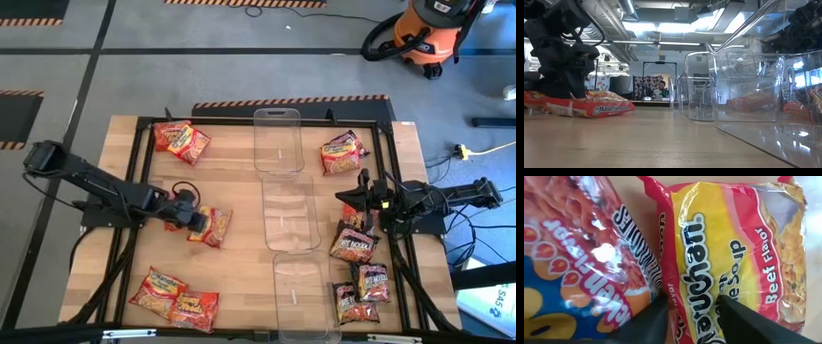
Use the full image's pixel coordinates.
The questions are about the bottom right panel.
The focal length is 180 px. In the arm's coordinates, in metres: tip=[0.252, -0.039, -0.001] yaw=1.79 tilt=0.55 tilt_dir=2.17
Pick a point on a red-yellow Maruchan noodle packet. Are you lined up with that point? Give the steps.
Red-yellow Maruchan noodle packet: pixel (736, 262)
Where the gripper would land: (692, 302)
Offset right in the image ≈ 0.030 m
Offset up in the image ≈ 0.022 m
Image right, in the arm's axes = (cos(yaw), sin(yaw)) = (cos(1.79), sin(1.79)) = (-0.217, 0.976)
Image up, in the arm's axes = (-sin(yaw), cos(yaw)) = (-0.976, -0.217)
Move = offset right * image right + offset up * image up = 0.030 * (-0.217, 0.976) + 0.022 * (-0.976, -0.217) = (-0.028, 0.025) m
Goal = tip + move = (0.252, -0.039) + (-0.028, 0.025) = (0.224, -0.014) m
Length of the move = sqrt((-0.028)^2 + 0.025^2) = 0.038 m
Lined up (within 0.02 m)? 0.038 >= 0.02, so no
